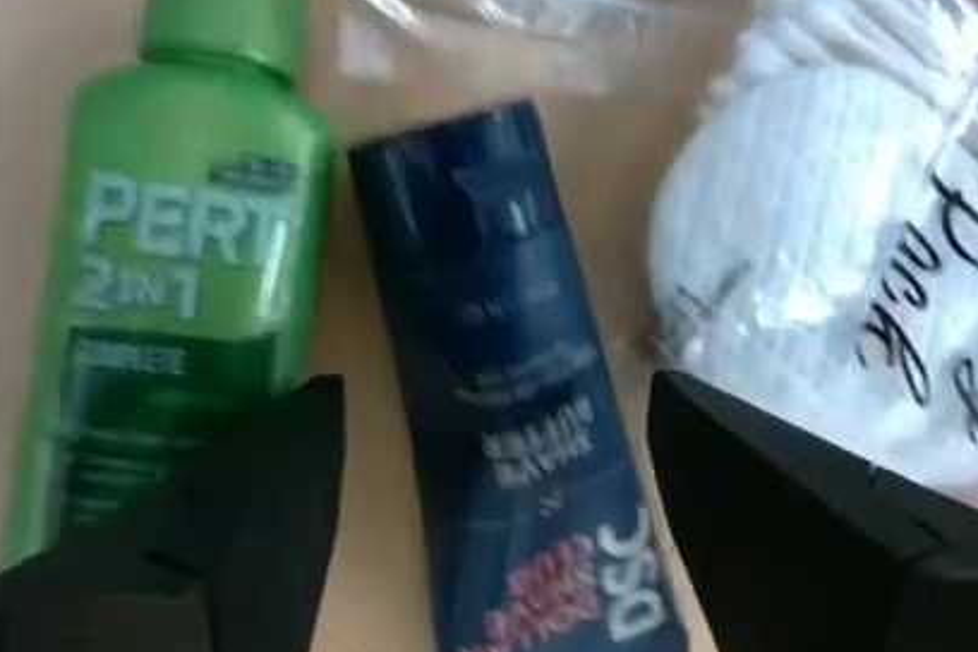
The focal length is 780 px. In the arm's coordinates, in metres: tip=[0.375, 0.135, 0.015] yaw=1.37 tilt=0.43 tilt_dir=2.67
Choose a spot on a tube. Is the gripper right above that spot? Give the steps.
Tube: pixel (514, 396)
Going straight down, the gripper lands at: (515, 417)
Gap right in the picture ≈ -0.001 m
Gap up in the picture ≈ 0.003 m
Picture right, in the arm's axes = (cos(yaw), sin(yaw)) = (cos(1.37), sin(1.37)) = (0.199, 0.980)
Picture up, in the arm's axes = (-sin(yaw), cos(yaw)) = (-0.980, 0.199)
Move = gap right × picture right + gap up × picture up = -0.001 × (0.199, 0.980) + 0.003 × (-0.980, 0.199) = (-0.003, 0.000) m
Goal = tip + move = (0.375, 0.135) + (-0.003, 0.000) = (0.372, 0.135) m
Length of the move = √((-0.003)² + 0.000²) = 0.003 m
Lined up (within 0.02 m)? 0.003 < 0.02, so yes
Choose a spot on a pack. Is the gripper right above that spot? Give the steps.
Pack: pixel (854, 267)
Going straight down, the gripper lands at: (515, 417)
Gap right in the picture ≈ 0.053 m
Gap up in the picture ≈ 0.021 m
Picture right, in the arm's axes = (cos(yaw), sin(yaw)) = (cos(1.37), sin(1.37)) = (0.199, 0.980)
Picture up, in the arm's axes = (-sin(yaw), cos(yaw)) = (-0.980, 0.199)
Move = gap right × picture right + gap up × picture up = 0.053 × (0.199, 0.980) + 0.021 × (-0.980, 0.199) = (-0.010, 0.056) m
Goal = tip + move = (0.375, 0.135) + (-0.010, 0.056) = (0.365, 0.191) m
Length of the move = √((-0.010)² + 0.056²) = 0.057 m
Lined up (within 0.02 m)? 0.057 ≥ 0.02, so no
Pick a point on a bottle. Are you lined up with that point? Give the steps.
Bottle: pixel (168, 238)
Going straight down, the gripper lands at: (515, 417)
Gap right in the picture ≈ -0.046 m
Gap up in the picture ≈ 0.023 m
Picture right, in the arm's axes = (cos(yaw), sin(yaw)) = (cos(1.37), sin(1.37)) = (0.199, 0.980)
Picture up, in the arm's axes = (-sin(yaw), cos(yaw)) = (-0.980, 0.199)
Move = gap right × picture right + gap up × picture up = -0.046 × (0.199, 0.980) + 0.023 × (-0.980, 0.199) = (-0.032, -0.041) m
Goal = tip + move = (0.375, 0.135) + (-0.032, -0.041) = (0.343, 0.094) m
Length of the move = √((-0.032)² + (-0.041)²) = 0.052 m
Lined up (within 0.02 m)? 0.052 ≥ 0.02, so no
